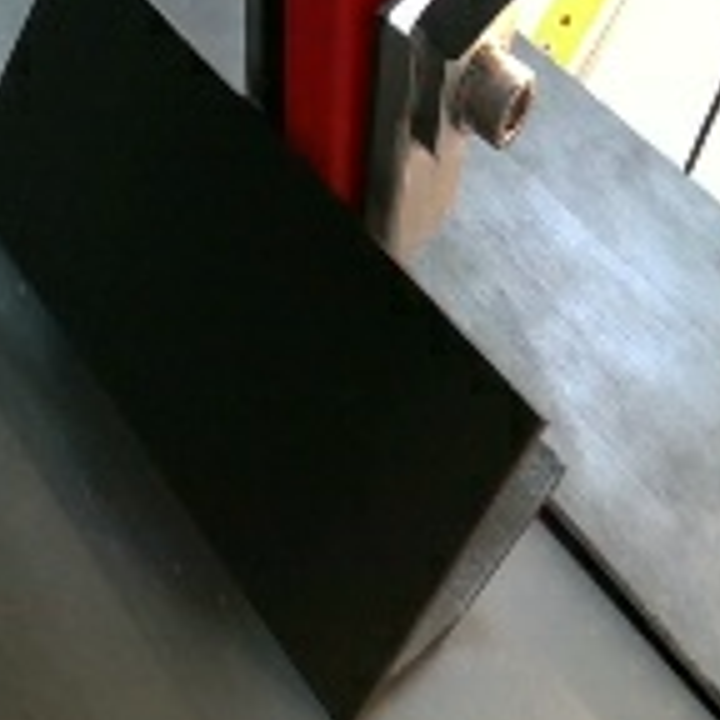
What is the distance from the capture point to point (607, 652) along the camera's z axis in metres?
0.272

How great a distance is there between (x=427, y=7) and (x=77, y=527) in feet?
0.250

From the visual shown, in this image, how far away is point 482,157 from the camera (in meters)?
0.430

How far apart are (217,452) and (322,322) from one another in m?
0.026

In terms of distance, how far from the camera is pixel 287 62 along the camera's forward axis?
0.129 m

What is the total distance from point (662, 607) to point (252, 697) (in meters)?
0.258

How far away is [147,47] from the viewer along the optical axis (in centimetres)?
14.4

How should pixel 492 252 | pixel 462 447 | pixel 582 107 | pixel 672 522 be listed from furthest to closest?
pixel 582 107
pixel 492 252
pixel 672 522
pixel 462 447

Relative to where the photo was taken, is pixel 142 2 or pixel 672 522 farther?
pixel 672 522

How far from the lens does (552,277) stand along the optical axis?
0.400 meters

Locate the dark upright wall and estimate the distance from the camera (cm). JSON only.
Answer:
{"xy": [247, 327], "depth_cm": 13.5}

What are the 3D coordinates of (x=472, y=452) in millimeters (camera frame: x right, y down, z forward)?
(17, 10, 119)

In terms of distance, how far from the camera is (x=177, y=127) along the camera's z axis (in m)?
0.141

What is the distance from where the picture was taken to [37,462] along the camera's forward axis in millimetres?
115

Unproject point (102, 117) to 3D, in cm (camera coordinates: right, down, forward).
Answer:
(-5.0, -3.5, 14.8)

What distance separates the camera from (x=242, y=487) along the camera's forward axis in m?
0.134

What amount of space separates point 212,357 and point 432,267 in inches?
10.38

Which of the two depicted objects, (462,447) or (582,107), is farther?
(582,107)

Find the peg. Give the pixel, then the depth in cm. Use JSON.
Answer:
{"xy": [337, 17], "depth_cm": 11.9}
